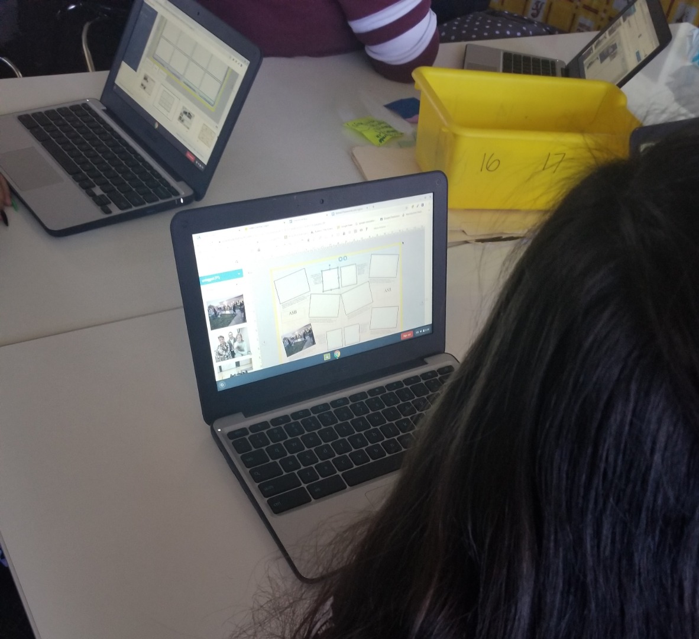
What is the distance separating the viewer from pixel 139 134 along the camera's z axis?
3.39 feet

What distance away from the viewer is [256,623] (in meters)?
0.53

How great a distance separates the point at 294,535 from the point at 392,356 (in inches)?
9.8

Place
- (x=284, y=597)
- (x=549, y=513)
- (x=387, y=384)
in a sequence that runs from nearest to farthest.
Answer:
(x=549, y=513) < (x=284, y=597) < (x=387, y=384)

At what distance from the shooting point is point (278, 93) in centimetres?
127

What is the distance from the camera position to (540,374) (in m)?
0.35

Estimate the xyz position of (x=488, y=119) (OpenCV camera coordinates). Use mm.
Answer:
(233, -335, 1095)

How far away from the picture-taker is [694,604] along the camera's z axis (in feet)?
1.15

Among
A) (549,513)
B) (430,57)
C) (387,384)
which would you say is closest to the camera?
(549,513)

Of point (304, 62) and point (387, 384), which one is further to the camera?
point (304, 62)

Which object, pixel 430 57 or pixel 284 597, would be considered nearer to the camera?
pixel 284 597

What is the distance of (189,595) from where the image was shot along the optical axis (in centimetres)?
54

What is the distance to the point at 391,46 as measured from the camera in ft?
4.12

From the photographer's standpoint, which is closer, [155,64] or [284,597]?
[284,597]

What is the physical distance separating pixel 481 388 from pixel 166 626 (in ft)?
1.08

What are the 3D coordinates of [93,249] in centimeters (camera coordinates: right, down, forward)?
(-35, -9, 88)

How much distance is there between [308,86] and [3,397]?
0.86 meters

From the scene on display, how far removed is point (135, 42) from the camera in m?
1.04

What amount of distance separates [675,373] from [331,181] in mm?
802

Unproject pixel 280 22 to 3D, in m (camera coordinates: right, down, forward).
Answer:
(-0.14, -0.58, 1.28)

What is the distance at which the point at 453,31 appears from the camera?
1.93 metres

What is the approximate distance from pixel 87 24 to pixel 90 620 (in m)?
1.34

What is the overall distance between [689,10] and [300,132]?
6.27ft
